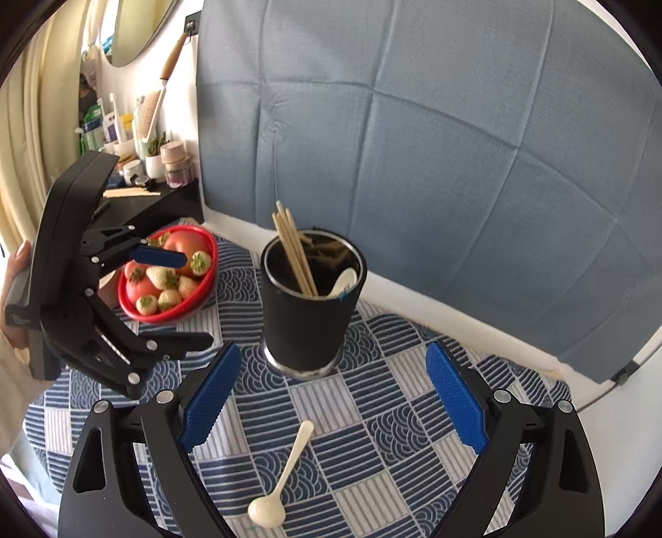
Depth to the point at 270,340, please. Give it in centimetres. Approximately 30.6 centimetres.
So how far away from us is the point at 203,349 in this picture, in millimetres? It's roughly 164 millimetres from the lens.
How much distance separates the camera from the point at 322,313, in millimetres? Looks like 232 millimetres.
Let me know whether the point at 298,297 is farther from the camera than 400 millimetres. No
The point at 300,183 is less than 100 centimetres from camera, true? Yes
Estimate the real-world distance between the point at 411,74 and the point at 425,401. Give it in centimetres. About 44.6 centimetres, straight-line.
